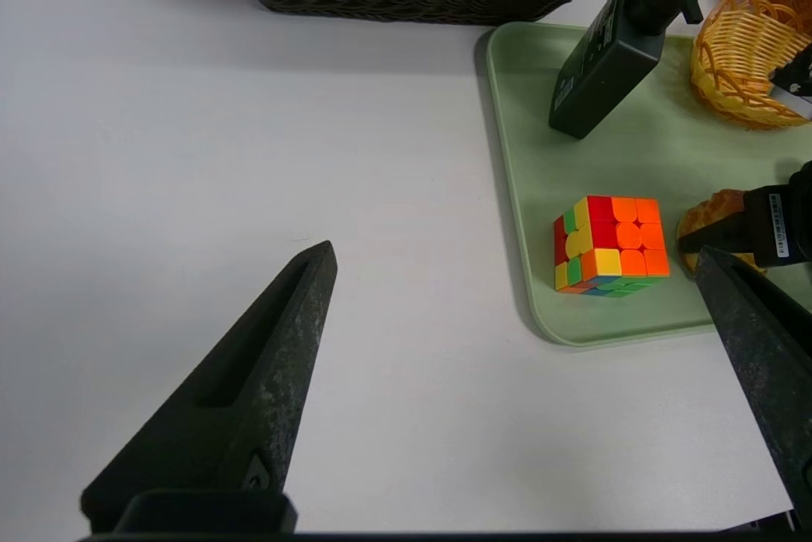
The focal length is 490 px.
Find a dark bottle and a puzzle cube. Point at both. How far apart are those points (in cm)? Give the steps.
Dark bottle: pixel (616, 55), depth ≈ 30.5 cm
Puzzle cube: pixel (609, 234), depth ≈ 31.3 cm
Offset across the image ≈ 11.3 cm
Depth offset = 31.3 - 30.5 = 0.8 cm
Straight-line distance = √(offset across the image² + depth offset²) = √(11.3² + 0.8²) = 11.3 cm
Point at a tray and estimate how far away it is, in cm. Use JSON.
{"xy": [666, 153], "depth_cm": 41.8}
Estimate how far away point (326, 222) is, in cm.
32.4
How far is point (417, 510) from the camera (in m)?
0.29
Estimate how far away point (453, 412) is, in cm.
31.4
